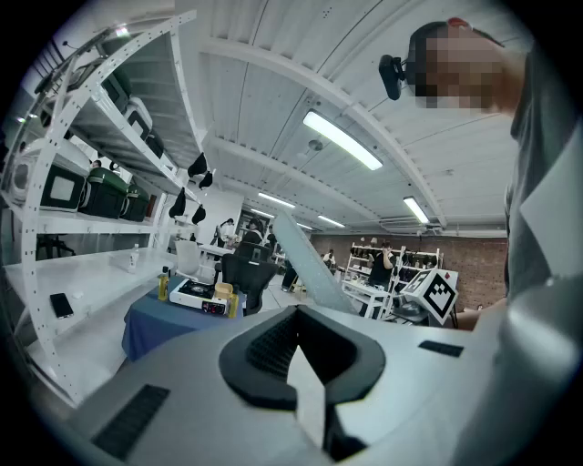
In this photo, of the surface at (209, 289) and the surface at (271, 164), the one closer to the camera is the surface at (209, 289).
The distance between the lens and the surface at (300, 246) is 0.2 metres.
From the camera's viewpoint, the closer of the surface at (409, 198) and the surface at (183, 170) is the surface at (183, 170).
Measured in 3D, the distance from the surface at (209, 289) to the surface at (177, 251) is 0.9 metres.
